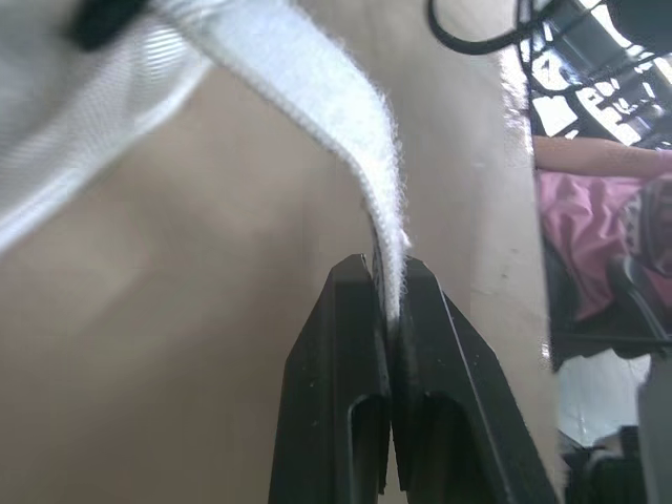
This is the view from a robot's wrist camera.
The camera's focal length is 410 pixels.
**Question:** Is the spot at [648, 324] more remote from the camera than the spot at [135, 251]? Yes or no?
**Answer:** Yes

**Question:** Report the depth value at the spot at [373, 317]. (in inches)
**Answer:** ~2.7 inches

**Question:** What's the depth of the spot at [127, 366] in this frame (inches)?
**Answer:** ~3.2 inches

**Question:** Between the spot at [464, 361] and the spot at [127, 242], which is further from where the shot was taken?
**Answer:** The spot at [127, 242]

